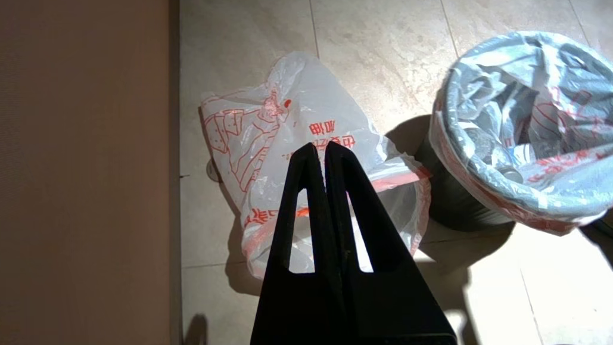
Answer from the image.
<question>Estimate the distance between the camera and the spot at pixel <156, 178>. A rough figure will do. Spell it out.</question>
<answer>fifty-four centimetres</answer>
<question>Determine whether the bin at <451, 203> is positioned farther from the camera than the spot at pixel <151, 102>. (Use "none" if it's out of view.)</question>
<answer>yes</answer>
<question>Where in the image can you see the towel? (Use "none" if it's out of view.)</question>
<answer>none</answer>
